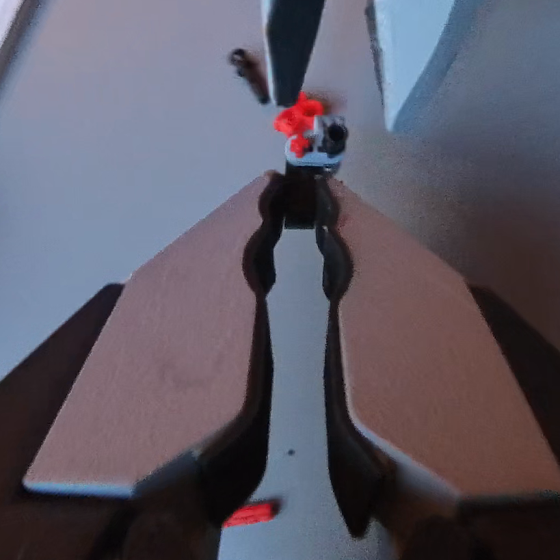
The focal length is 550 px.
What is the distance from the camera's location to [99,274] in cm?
19.9

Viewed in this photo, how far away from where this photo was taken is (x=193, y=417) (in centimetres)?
7.5

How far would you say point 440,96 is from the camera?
0.176m

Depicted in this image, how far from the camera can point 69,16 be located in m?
0.242

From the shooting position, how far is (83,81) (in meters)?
0.228

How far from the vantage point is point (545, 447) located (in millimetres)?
70
